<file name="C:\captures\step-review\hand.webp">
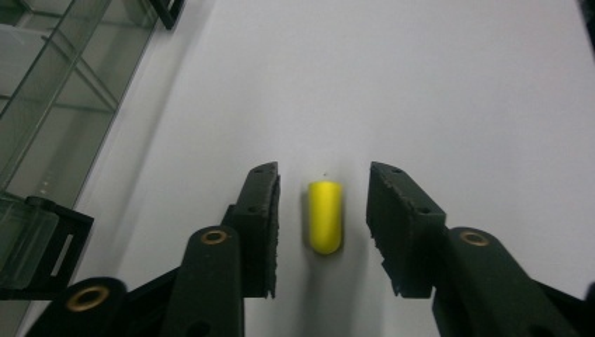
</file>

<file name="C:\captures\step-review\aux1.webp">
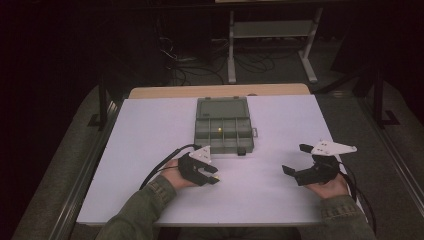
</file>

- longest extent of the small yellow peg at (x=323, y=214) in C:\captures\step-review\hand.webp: 2.6cm
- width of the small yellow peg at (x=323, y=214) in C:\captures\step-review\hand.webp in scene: 1.2cm
